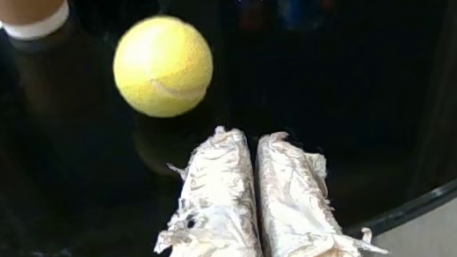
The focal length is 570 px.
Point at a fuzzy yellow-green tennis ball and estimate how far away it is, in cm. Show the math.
Pixel: (163, 55)
Opposite edges: (142, 113), (182, 21)
Size in pixels = √((182 − 142)² + (113 − 21)²) = 100 px
True size ≈ 6.4 cm
Depth = focal length × true size ÷ size in pixels = 570 × 6.4 ÷ 100 = 36.5 cm
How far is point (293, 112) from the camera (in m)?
0.389
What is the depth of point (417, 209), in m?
0.335
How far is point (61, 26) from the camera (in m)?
0.479
